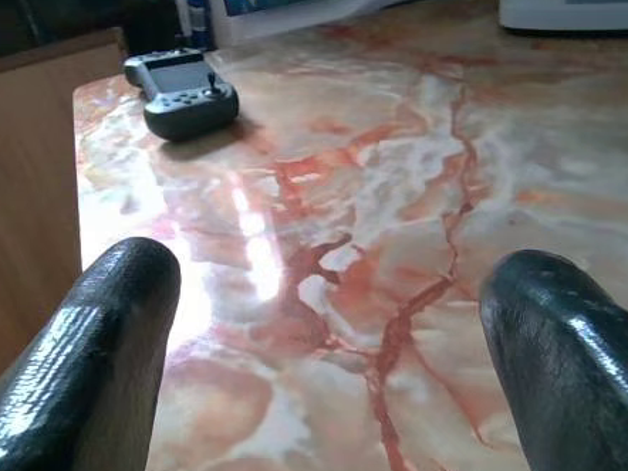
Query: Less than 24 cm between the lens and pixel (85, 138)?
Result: no
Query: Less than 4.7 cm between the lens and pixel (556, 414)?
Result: no
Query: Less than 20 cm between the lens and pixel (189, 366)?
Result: no
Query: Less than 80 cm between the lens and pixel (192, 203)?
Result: yes
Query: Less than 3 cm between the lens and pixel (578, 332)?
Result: no
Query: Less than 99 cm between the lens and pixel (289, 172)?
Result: yes
